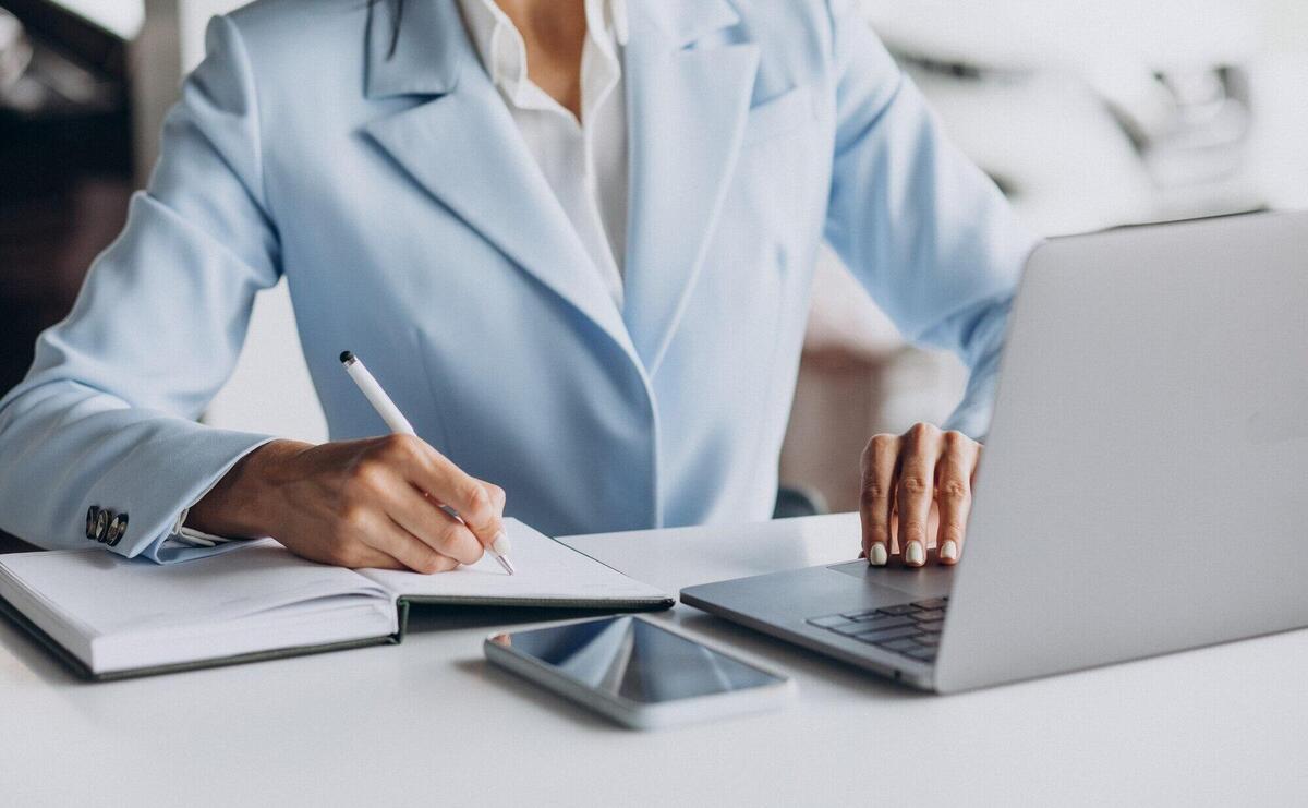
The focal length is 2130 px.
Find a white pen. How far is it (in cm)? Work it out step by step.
Pixel: (403, 429)
Edges: (342, 350), (510, 573)
Size in the image = √((510 - 342)² + (573 - 350)²) = 279 px
True size ≈ 14.1 cm
Distance from the camera = focal length × true size / size in the image = 2130 × 14.1 / 279 = 107.6 cm
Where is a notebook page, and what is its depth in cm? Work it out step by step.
Pixel: (530, 577)
Edges: (360, 571), (666, 595)
Size in the image = √((666 - 360)² + (595 - 571)²) = 307 px
True size ≈ 14.8 cm
Distance from the camera = focal length × true size / size in the image = 2130 × 14.8 / 307 = 102.7 cm
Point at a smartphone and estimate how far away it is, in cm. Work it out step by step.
Pixel: (639, 671)
Edges: (484, 644), (790, 695)
Size in the image = √((790 - 484)² + (695 - 644)²) = 310 px
True size ≈ 13.1 cm
Distance from the camera = focal length × true size / size in the image = 2130 × 13.1 / 310 = 90.0 cm
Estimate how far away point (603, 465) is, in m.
1.428
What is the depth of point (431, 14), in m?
1.417
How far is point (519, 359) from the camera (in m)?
1.406
